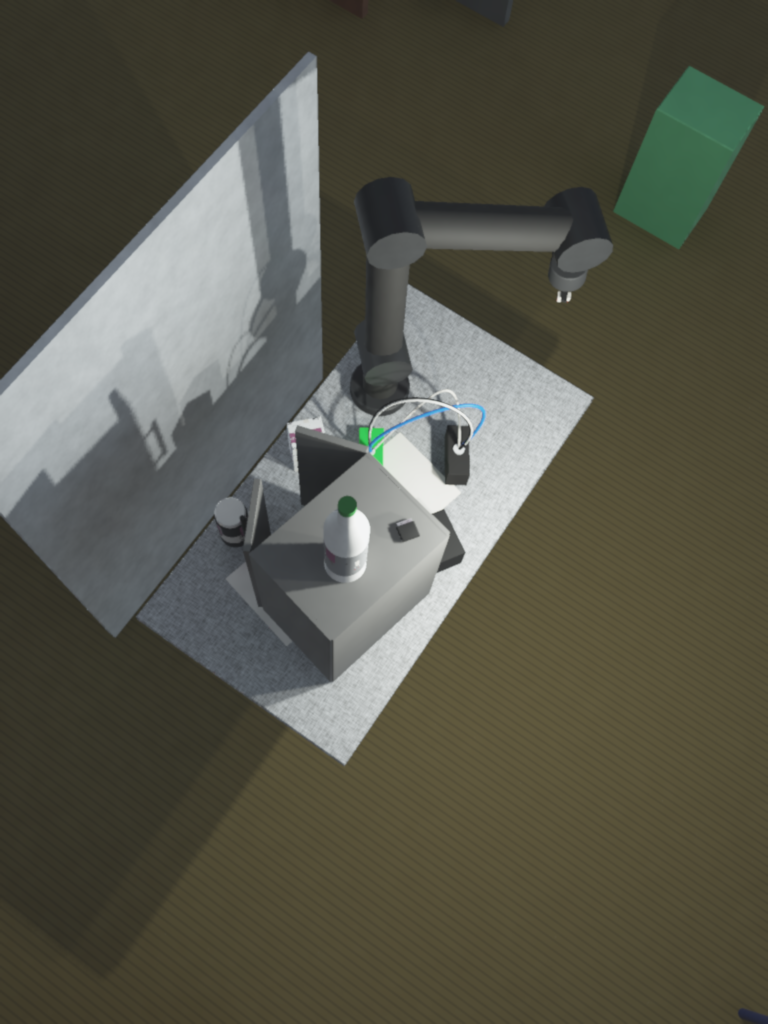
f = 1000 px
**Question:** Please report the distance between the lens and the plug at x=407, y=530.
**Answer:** 1.83 meters

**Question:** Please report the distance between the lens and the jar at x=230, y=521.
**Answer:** 2.11 meters

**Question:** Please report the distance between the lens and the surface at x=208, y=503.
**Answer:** 3.03 meters

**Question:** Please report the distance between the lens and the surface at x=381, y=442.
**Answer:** 2.26 meters

